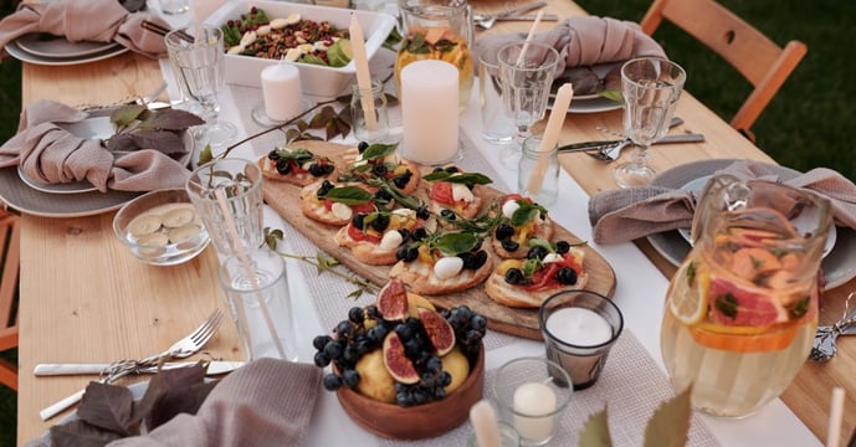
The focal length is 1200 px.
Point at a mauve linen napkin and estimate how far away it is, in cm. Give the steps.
Location: (583, 41)
Endpoints: (476, 44), (655, 41)
Size in pixels = sqrt((655 - 476)**2 + (44 - 41)**2) = 179 px
True size ~ 24.5 cm
Distance = focal length * true size / size in pixels = 1200 * 24.5 / 179 = 164.2 cm
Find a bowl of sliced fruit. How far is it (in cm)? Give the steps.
Location: (405, 364)
Endpoints: (316, 356), (483, 370)
Size in pixels = sqrt((483 - 316)**2 + (370 - 356)**2) = 168 px
True size ~ 15.6 cm
Distance = focal length * true size / size in pixels = 1200 * 15.6 / 168 = 111.4 cm
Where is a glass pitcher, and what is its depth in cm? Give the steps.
Location: (744, 294)
Endpoints: (714, 414), (774, 183)
Size in pixels = sqrt((774 - 714)**2 + (414 - 183)**2) = 239 px
True size ~ 21.0 cm
Distance = focal length * true size / size in pixels = 1200 * 21.0 / 239 = 105.4 cm
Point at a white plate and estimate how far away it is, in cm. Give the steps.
Location: (91, 133)
Endpoints: (19, 175), (189, 132)
Size in pixels = sqrt((189 - 19)**2 + (175 - 132)**2) = 175 px
True size ~ 22.7 cm
Distance = focal length * true size / size in pixels = 1200 * 22.7 / 175 = 155.7 cm
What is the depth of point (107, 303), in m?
1.295
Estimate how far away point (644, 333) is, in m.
1.240
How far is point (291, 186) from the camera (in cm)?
145.7
